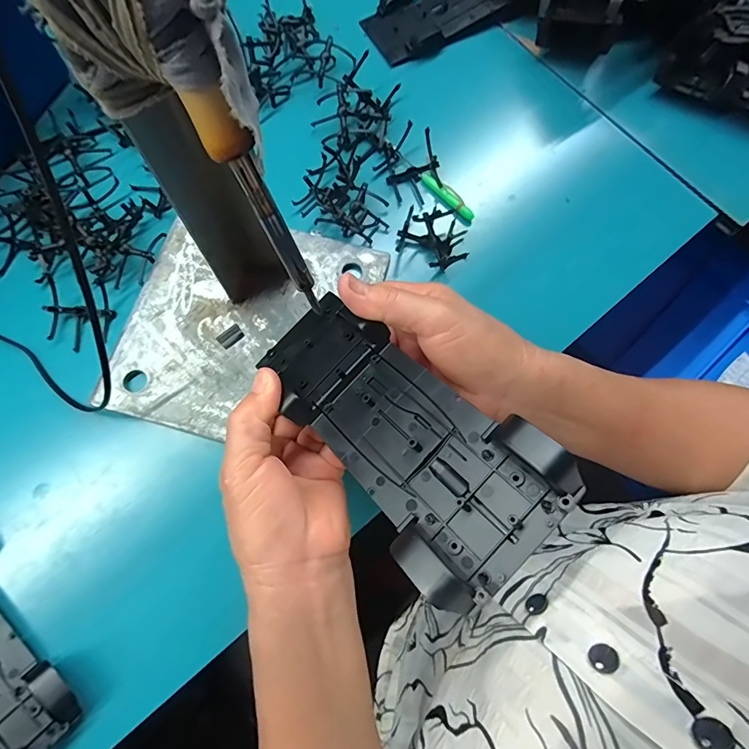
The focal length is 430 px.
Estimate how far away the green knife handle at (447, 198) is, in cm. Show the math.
Edges: (422, 174), (473, 219)
Real size ≈ 6.4 cm
Apparent size = √((473 - 422)² + (219 - 174)²) = 68 px
Distance = focal length · real size / apparent size = 430 · 6.4 / 68 = 40.5 cm
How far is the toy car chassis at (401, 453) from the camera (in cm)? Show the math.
Edges: (296, 323), (530, 556)
Real size ≈ 17.3 cm
Apparent size = √((530 - 296)² + (556 - 323)²) = 330 px
Distance = focal length · real size / apparent size = 430 · 17.3 / 330 = 22.5 cm
